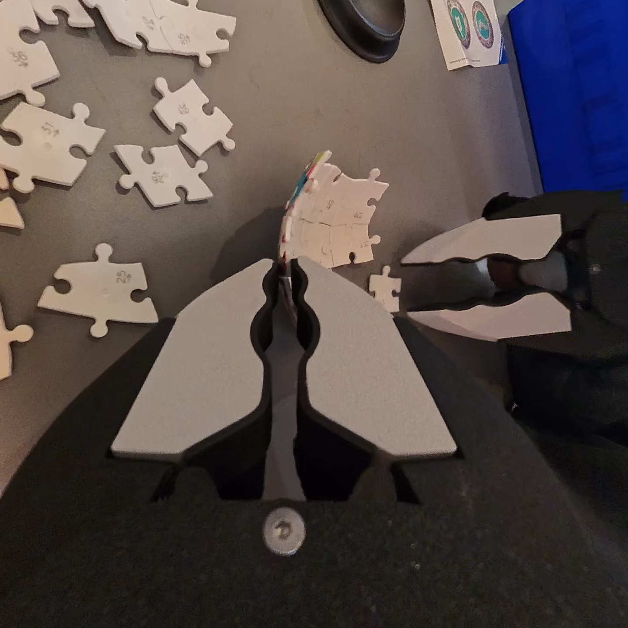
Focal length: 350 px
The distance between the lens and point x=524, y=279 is 25.6 cm.
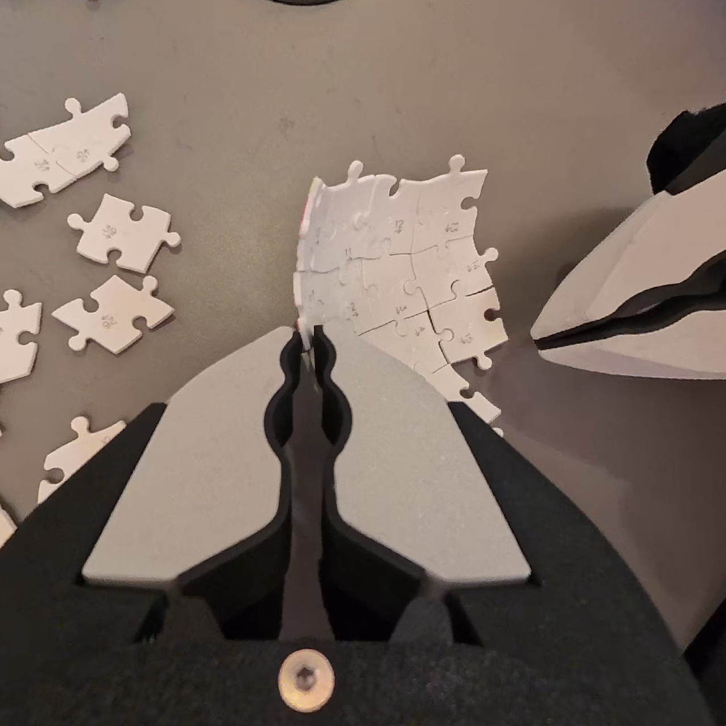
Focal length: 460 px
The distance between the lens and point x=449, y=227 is 18.9 cm.
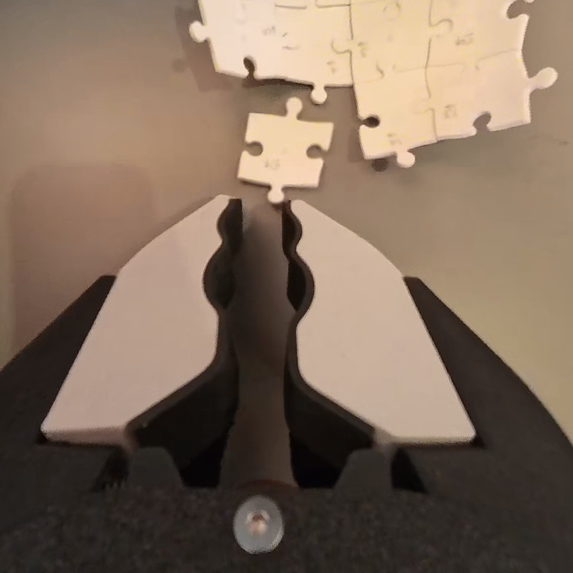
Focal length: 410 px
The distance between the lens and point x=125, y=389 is 7.0 cm.
